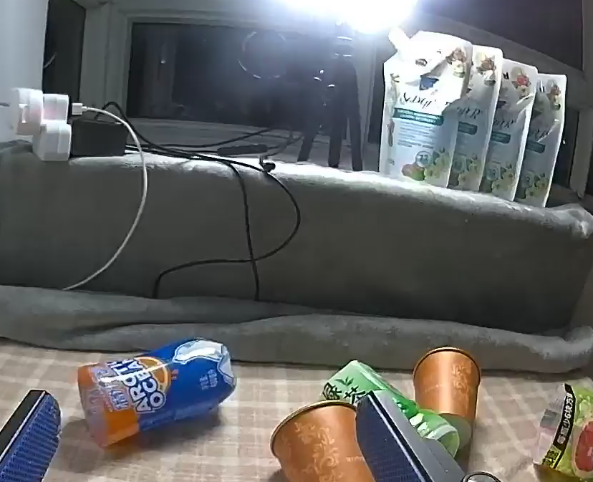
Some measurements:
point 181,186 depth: 437 millimetres.
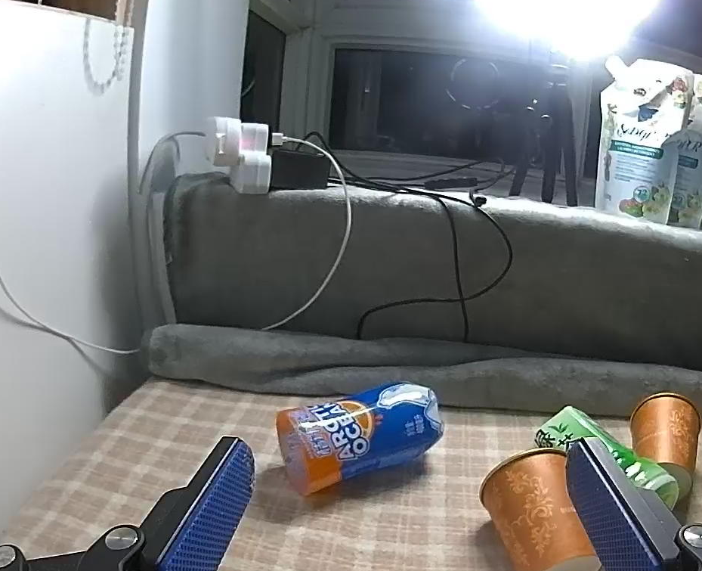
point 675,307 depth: 417 millimetres.
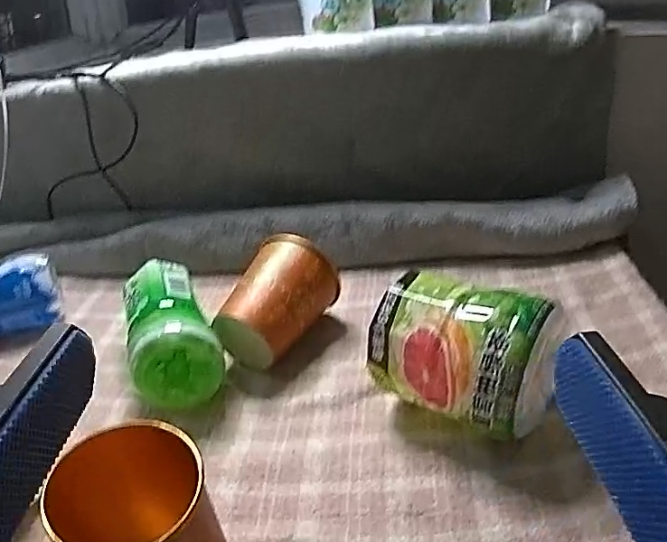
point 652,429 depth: 76 millimetres.
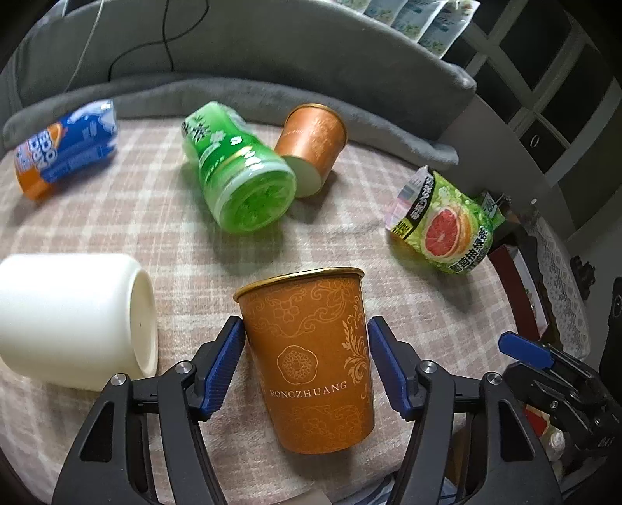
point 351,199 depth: 251 millimetres.
